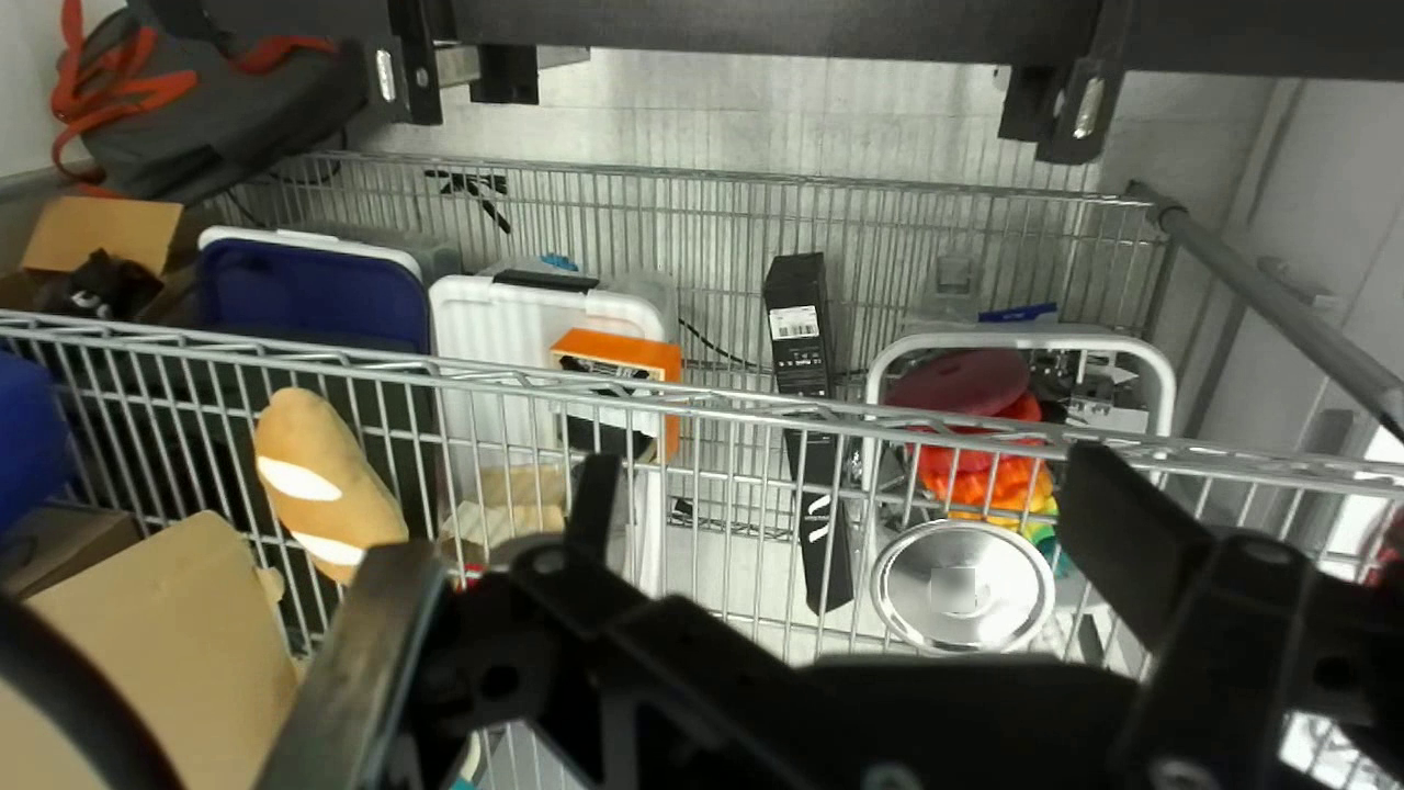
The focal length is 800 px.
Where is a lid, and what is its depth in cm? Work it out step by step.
Location: (962, 577)
Edge pixels: (872, 585), (1053, 585)
Size in pixels = 1053 - 872 = 181 px
Actual size ≈ 9.9 cm
Depth = focal length * actual size / size in pixels = 800 * 9.9 / 181 = 43.8 cm
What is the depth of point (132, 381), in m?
0.61
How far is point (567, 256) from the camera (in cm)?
115.3
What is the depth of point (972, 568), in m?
0.46
